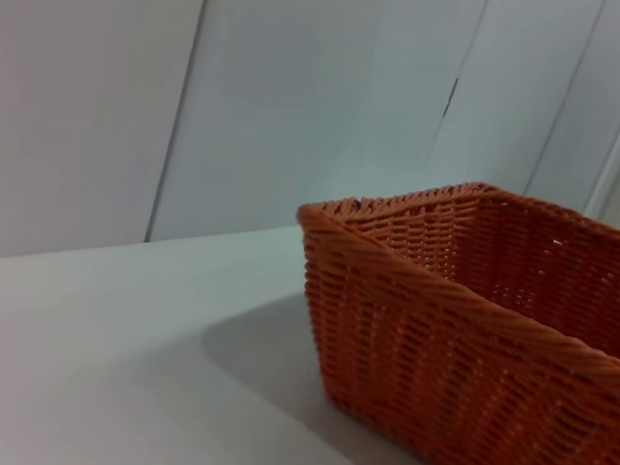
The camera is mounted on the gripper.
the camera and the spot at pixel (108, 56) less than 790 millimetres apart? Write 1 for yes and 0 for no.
1
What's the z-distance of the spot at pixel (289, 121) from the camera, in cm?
49.0 centimetres
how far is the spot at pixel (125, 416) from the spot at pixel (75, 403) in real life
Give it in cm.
2.0 centimetres
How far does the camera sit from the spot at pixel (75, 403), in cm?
26.8 centimetres
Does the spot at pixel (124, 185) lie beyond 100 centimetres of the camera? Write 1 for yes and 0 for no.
0
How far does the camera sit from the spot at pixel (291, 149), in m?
0.506 metres
